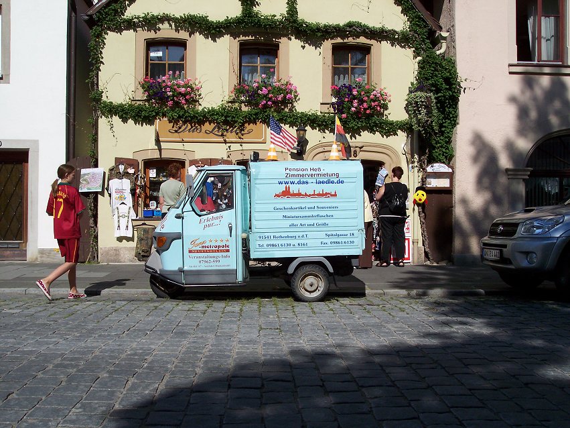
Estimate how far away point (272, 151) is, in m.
9.27
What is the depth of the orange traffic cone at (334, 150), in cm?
910.9
